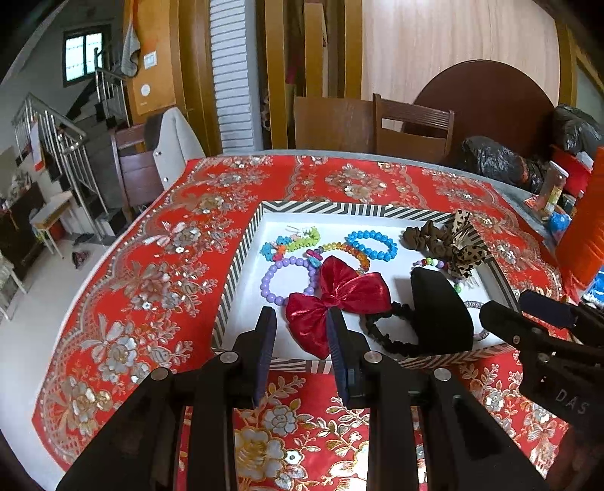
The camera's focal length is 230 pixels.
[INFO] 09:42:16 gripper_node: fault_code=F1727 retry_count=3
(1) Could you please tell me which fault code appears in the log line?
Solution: The fault code in the log line is F1727.
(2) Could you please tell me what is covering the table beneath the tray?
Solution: It is a red tablecloth with a floral pattern.
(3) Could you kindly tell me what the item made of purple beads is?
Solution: It is a beaded bracelet.
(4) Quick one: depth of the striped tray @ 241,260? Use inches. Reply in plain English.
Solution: Looks like 10.1 in.
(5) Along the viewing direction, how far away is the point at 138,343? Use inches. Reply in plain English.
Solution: The point at 138,343 sits about 7.8 in away.
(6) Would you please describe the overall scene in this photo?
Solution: A tray of beaded bracelets and hair accessories sits on a round table, with black gripper jaws reaching in from the bottom and right. Behind the table there are wooden chairs and black plastic bags, and a staircase with a metal railing rises on the left.
